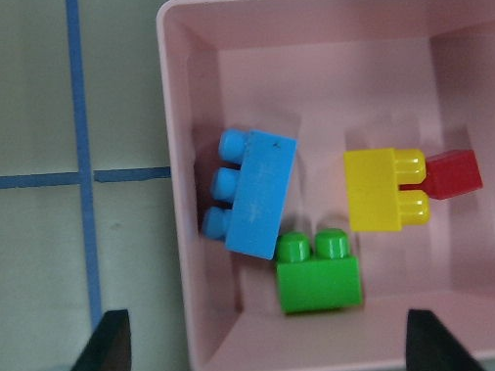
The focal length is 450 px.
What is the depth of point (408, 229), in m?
0.40
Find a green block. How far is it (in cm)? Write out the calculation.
Pixel: (319, 282)
Edge pixels: (277, 273), (358, 266)
Size in the image = √((358 − 277)² + (273 − 266)²) = 81 px
Real size ≈ 6.3 cm
Distance = focal length × real size ÷ size in the image = 450 × 6.3 ÷ 81 = 35.0 cm
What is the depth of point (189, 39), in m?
0.35
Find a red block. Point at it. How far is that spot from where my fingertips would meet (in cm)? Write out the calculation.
Where the fingertips would meet: pixel (271, 314), depth ≈ 16.0 cm
Red block: pixel (454, 175), depth ≈ 35.1 cm
Ahead = object depth − fingertip depth = 35.1 − 16.0 = 19.1 cm
Right of the fingertips ≈ 15.6 cm
Down from the fingertips ≈ -3.8 cm
Distance = √(ahead² + right² + down²) = √(19.1² + 15.6² + (-3.8)²) = 25.0 cm
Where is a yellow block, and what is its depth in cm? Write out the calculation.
Pixel: (381, 207)
Edge pixels: (383, 149), (390, 230)
Size in the image = √((390 − 383)² + (230 − 149)²) = 81 px
Real size ≈ 6.1 cm
Distance = focal length × real size ÷ size in the image = 450 × 6.1 ÷ 81 = 33.9 cm
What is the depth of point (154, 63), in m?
0.39
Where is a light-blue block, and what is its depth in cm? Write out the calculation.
Pixel: (256, 189)
Edge pixels: (235, 251), (261, 131)
Size in the image = √((261 − 235)² + (251 − 131)²) = 123 px
Real size ≈ 9.2 cm
Distance = focal length × real size ÷ size in the image = 450 × 9.2 ÷ 123 = 33.7 cm
